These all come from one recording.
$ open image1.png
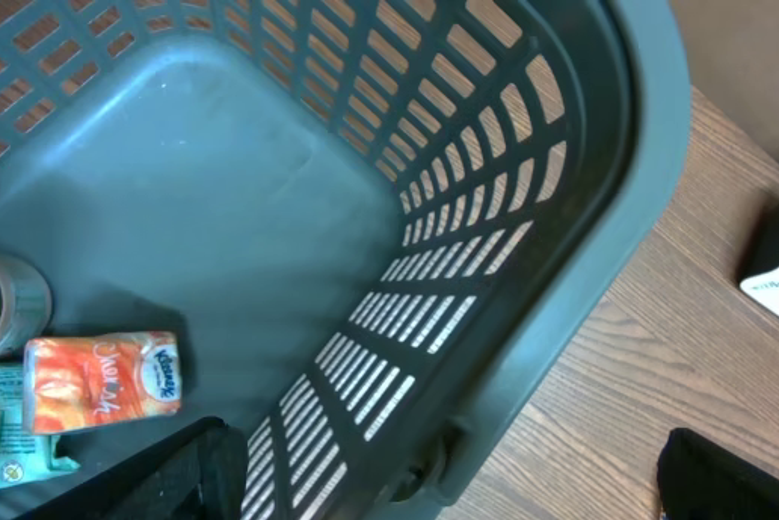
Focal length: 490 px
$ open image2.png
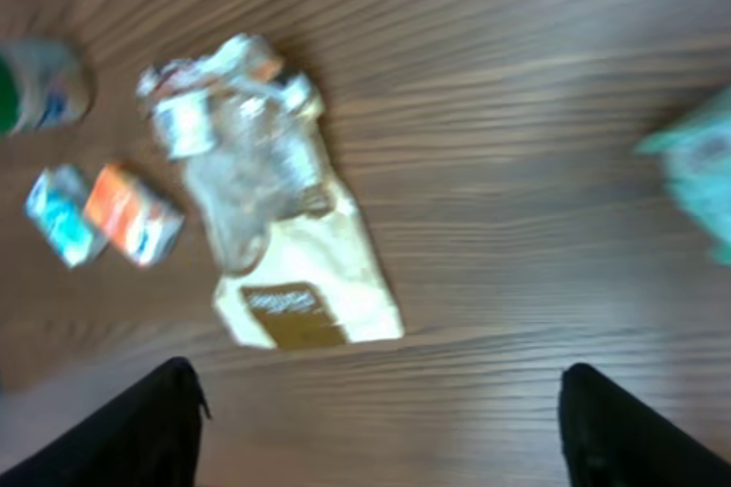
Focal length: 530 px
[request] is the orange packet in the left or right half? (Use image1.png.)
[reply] left
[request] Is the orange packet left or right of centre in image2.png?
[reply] left
